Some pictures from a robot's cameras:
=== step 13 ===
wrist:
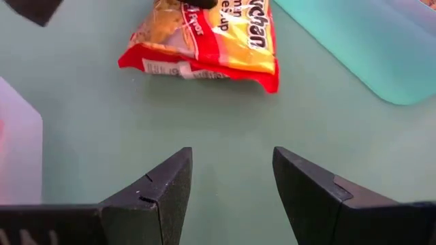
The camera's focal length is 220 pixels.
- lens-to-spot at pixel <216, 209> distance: 136mm.
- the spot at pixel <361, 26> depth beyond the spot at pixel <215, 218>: 68mm.
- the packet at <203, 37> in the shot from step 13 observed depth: 151mm.
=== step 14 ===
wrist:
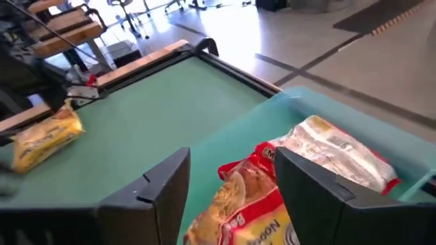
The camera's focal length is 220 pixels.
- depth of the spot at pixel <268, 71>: 2137mm.
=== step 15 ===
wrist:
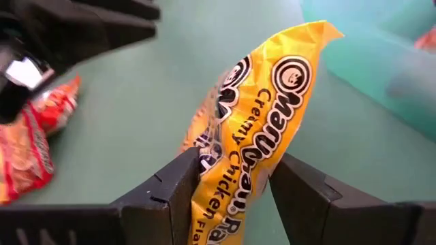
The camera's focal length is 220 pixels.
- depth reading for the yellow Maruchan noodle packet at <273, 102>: 82mm.
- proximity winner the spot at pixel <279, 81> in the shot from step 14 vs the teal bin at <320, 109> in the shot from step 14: The teal bin at <320, 109> in the shot from step 14.
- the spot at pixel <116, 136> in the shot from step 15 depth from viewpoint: 296mm.
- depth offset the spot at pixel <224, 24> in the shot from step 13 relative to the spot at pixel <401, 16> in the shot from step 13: -49mm.
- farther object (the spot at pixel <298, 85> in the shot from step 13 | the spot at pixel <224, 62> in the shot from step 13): The spot at pixel <298, 85> in the shot from step 13.
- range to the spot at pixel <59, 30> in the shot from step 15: 143mm.
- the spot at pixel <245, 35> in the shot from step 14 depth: 2921mm.
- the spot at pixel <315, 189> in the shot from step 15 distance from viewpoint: 67mm.
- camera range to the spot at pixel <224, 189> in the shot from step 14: 254mm.
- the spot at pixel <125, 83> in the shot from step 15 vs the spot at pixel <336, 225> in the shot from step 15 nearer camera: The spot at pixel <336, 225> in the shot from step 15.
